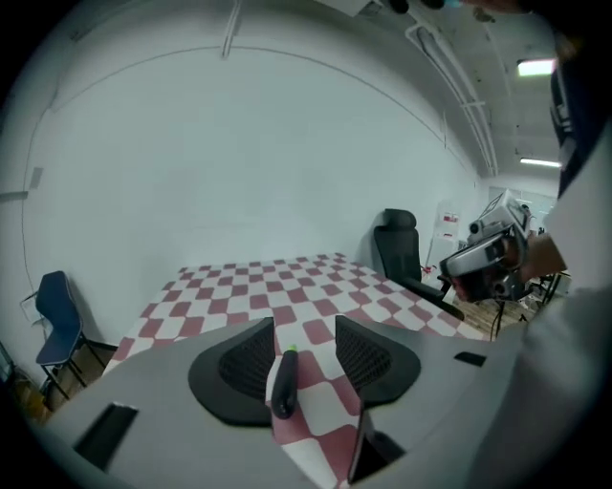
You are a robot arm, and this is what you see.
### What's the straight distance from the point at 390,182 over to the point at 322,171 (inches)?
24.3in

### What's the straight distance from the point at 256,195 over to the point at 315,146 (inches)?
17.5in

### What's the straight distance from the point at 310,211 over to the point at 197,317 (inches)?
29.1in

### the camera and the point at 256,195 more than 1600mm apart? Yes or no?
no

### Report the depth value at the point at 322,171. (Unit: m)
0.806m

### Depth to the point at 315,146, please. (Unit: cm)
75.0cm

